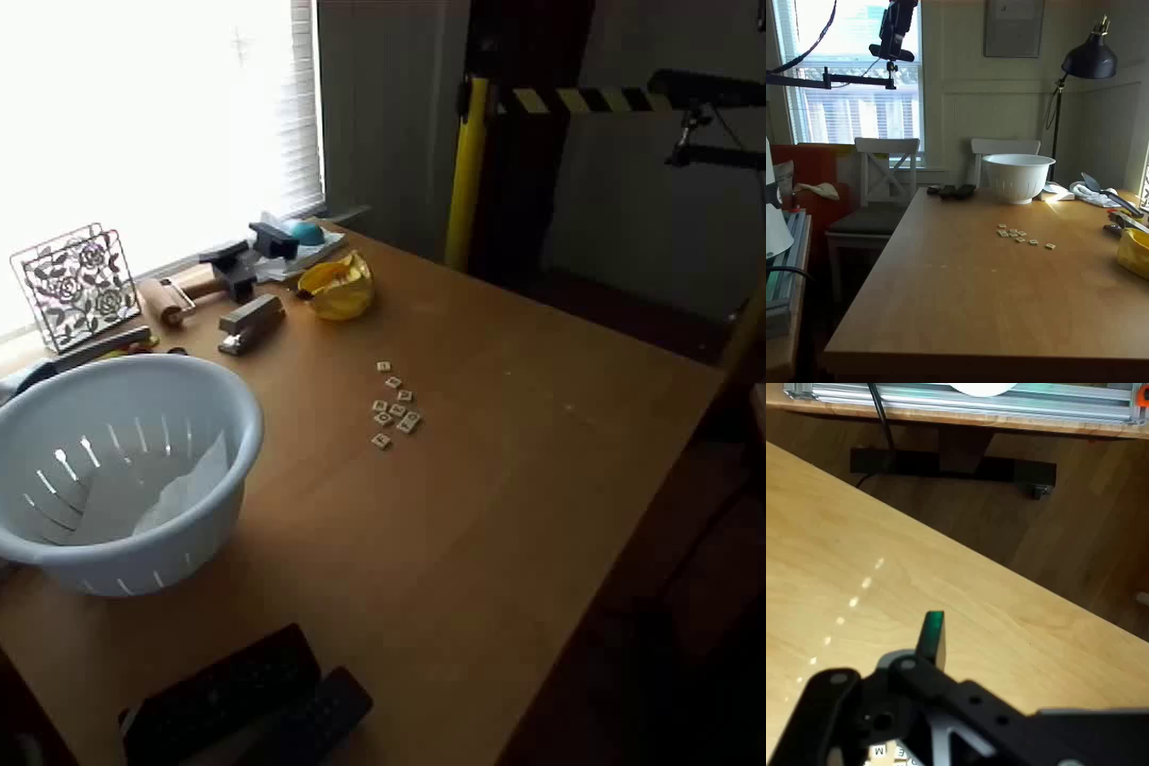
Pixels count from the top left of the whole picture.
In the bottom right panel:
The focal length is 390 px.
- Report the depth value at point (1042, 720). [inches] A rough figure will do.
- 3 inches
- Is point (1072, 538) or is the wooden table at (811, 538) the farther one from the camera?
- Point (1072, 538)
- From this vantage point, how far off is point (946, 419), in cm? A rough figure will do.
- 62 centimetres
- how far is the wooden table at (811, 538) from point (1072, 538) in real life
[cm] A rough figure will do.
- 105 centimetres
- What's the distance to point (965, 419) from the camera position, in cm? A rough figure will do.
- 62 centimetres
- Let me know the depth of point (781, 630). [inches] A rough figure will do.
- 23 inches
